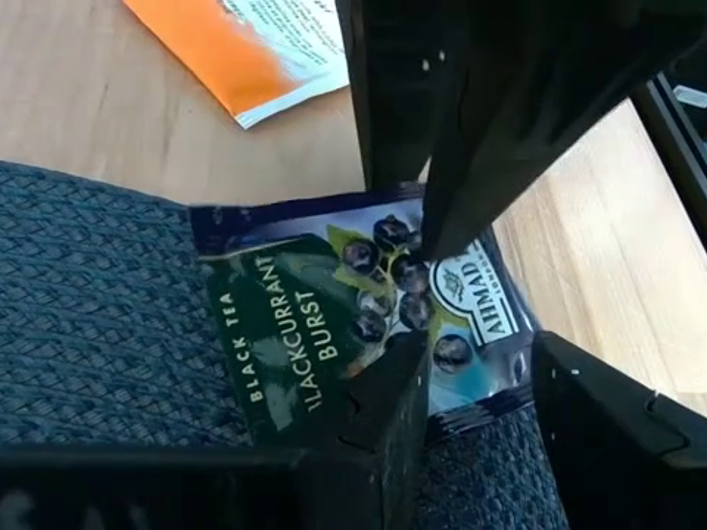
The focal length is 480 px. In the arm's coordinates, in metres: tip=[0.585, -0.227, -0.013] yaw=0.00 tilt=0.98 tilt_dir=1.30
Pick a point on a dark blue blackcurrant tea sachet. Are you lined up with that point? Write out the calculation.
Dark blue blackcurrant tea sachet: pixel (345, 318)
Where the gripper would land if it went straight down: (453, 364)
Offset right in the picture ≈ -0.026 m
Offset up in the picture ≈ 0.011 m
Picture right, in the arm's axes = (cos(yaw), sin(yaw)) = (cos(0.00), sin(0.00)) = (1.000, 0.000)
Picture up, in the arm's axes = (-sin(yaw), cos(yaw)) = (0.000, 1.000)
Move = offset right · picture right + offset up · picture up = -0.026 · (1.000, 0.000) + 0.011 · (0.000, 1.000) = (-0.026, 0.011) m
Target = tip + move = (0.585, -0.227) + (-0.026, 0.011) = (0.559, -0.216) m
Distance to move = √((-0.026)² + 0.011²) = 0.028 m
Lined up (within 0.02 m)? 0.028 ≥ 0.02, so no
